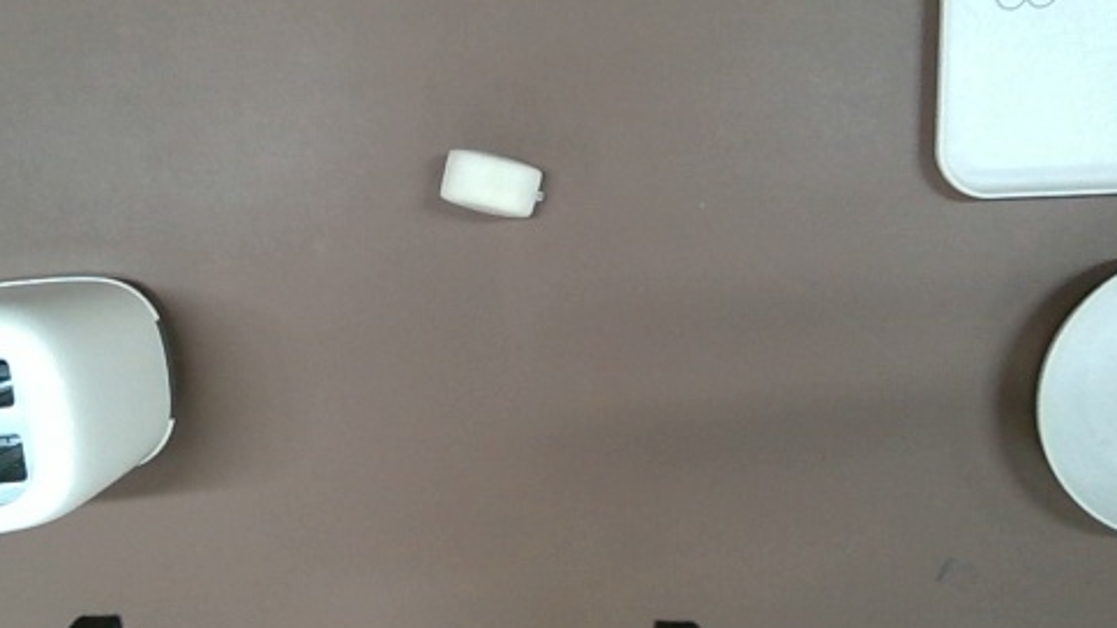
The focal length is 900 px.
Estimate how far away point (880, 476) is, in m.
0.626
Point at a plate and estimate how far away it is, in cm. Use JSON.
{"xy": [1106, 395], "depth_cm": 60.6}
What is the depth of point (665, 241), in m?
0.609
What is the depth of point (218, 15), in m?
0.599
